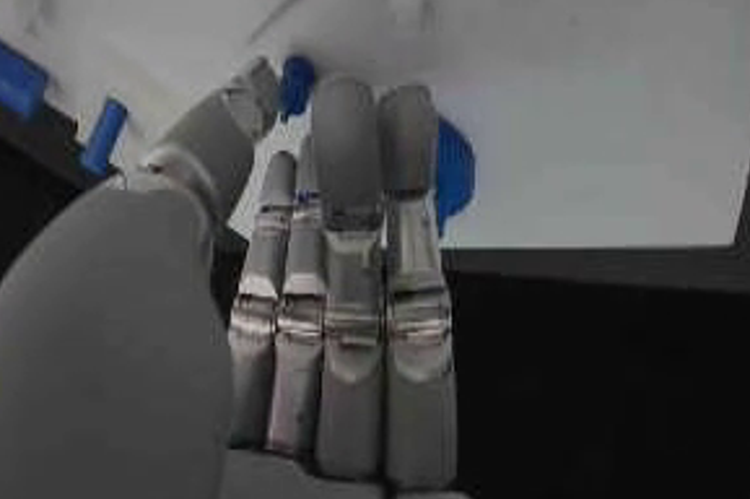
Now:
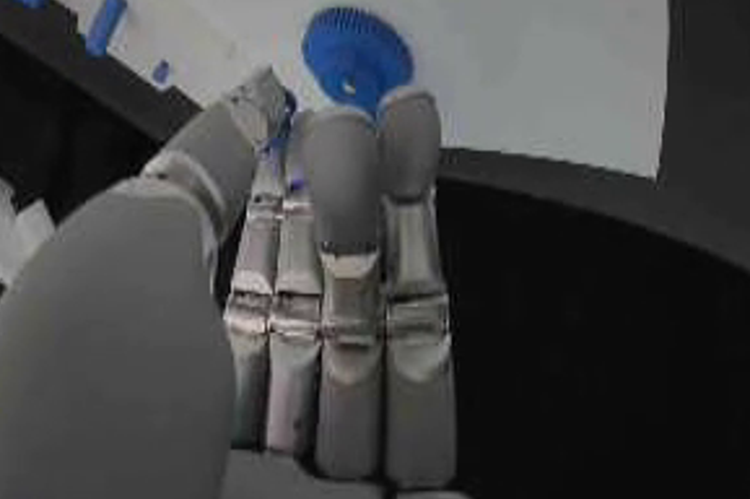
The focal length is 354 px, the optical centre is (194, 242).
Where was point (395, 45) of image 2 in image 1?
[457, 145]
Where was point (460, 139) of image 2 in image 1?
[519, 237]
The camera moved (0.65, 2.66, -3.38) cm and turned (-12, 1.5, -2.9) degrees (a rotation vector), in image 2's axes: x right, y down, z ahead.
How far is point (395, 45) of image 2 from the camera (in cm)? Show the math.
Same point in image 1: (457, 145)
Lens distortion: too large to triangulate
Depth ≈ 13.8 cm
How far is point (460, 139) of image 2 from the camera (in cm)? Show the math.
Same point in image 1: (519, 237)
Lens distortion: too large to triangulate
Depth ≈ 17.2 cm
